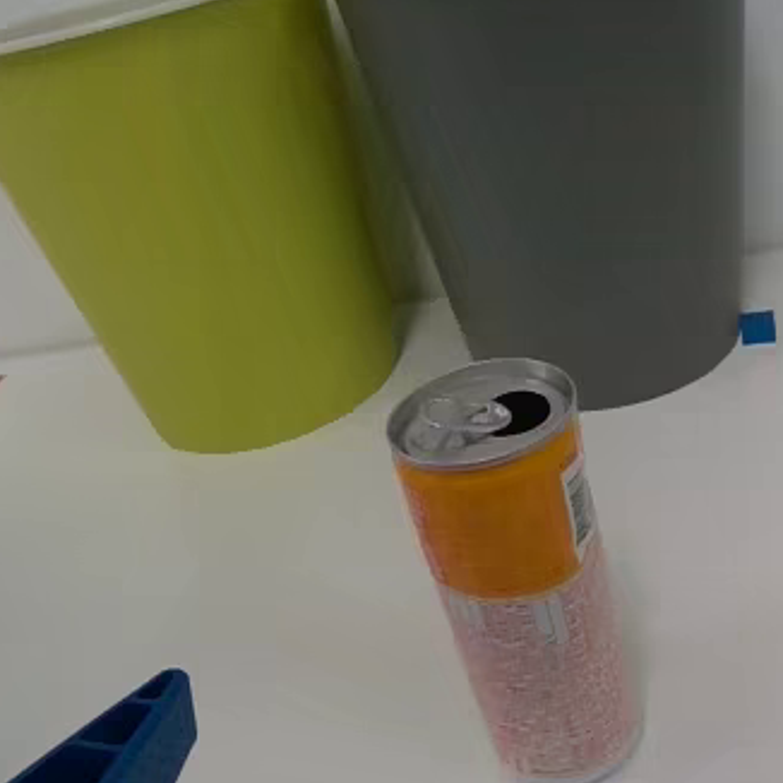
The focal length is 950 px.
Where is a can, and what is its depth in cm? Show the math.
Pixel: (517, 568)
Edge pixels: (440, 594), (604, 558)
Size in pixels = √((604 - 440)² + (594 - 558)²) = 168 px
Real size ≈ 4.8 cm
Depth = focal length · real size / size in pixels = 950 · 4.8 / 168 = 27.1 cm
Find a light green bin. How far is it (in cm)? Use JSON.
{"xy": [195, 212], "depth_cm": 45.2}
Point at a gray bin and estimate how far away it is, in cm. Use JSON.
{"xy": [596, 138], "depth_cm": 41.1}
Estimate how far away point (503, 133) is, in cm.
40.9
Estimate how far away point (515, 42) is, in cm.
38.1
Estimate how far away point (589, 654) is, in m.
0.276
